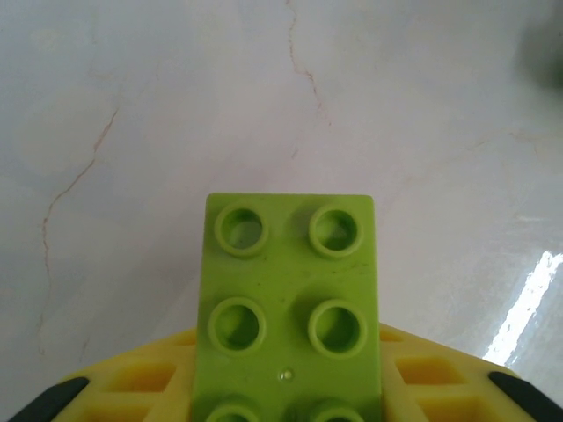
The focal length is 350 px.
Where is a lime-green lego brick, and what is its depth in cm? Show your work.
Position in the image: (288, 327)
Edge pixels: (199, 308), (376, 308)
Size in pixels = 376 − 199 = 177 px
True size ≈ 3.1 cm
Depth = focal length × true size / size in pixels = 350 × 3.1 / 177 = 6.1 cm
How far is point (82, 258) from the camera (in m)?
0.167
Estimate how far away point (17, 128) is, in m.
0.185
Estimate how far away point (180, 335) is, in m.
0.082
